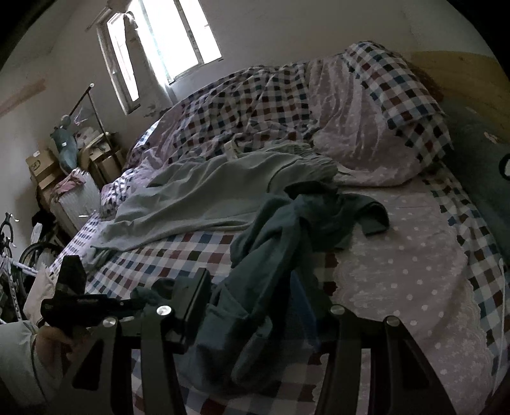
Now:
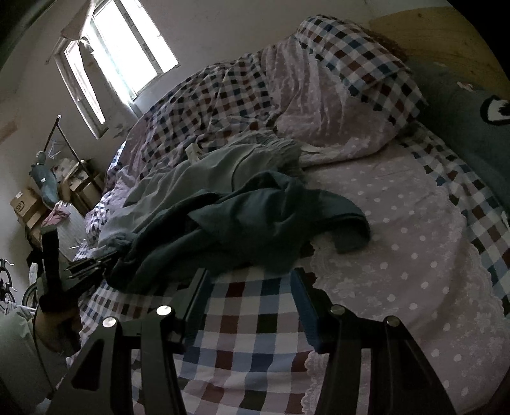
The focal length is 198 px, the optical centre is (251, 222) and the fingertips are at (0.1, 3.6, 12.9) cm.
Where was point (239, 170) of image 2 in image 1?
[278, 176]
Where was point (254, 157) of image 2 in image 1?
[296, 167]
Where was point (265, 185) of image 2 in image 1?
[306, 192]
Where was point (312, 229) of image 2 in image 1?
[339, 244]
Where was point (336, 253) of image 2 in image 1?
[356, 269]
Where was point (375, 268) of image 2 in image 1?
[386, 286]
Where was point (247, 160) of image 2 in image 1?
[288, 169]
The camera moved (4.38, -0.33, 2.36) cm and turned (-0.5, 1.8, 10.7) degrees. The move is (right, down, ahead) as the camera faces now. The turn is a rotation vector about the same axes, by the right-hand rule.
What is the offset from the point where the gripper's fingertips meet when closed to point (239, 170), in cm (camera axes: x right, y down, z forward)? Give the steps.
In image 1: (278, 176)
Lens distortion: small
Corrected for the turn = (278, 176) rotated by (0.5, -1.8, -10.7) degrees = (263, 171)
Shift in x = 263 - 239 = 24 px
Pixels from centre = 263 - 251 = 12 px
Depth = (focal length * move right - pixels from centre * move ahead) / shift = (198 * 4.38 - 12 * 2.36) / 24 = (867.24 - 28.32) / 24 = 838.92 / 24 = 35.0 cm
Right of the camera: about -2.3 cm
Down from the camera: about -9.3 cm
Offset = (right, down, depth) - fingertips = (-2.3, -9.3, 35.0) - (0.1, 3.6, 12.9) = (-2.4, -12.9, 22.1) cm
Between the fingers? no
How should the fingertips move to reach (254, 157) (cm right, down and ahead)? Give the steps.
In image 1: (296, 167)
Lens distortion: small
Corrected for the turn = (296, 167) rotated by (0.5, -1.8, -10.7) degrees = (279, 159)
Shift in x = 279 - 254 = 25 px
Pixels from centre = 279 - 251 = 28 px
Depth = (focal length * move right - pixels from centre * move ahead) / shift = (198 * 4.38 - 28 * 2.36) / 25 = (867.24 - 66.08) / 25 = 801.16 / 25 = 32.0 cm
Right of the camera: about 0.5 cm
Down from the camera: about -10.9 cm
Offset = (right, down, depth) - fingertips = (0.5, -10.9, 32.0) - (0.1, 3.6, 12.9) = (0.4, -14.5, 19.1) cm
Between the fingers? no
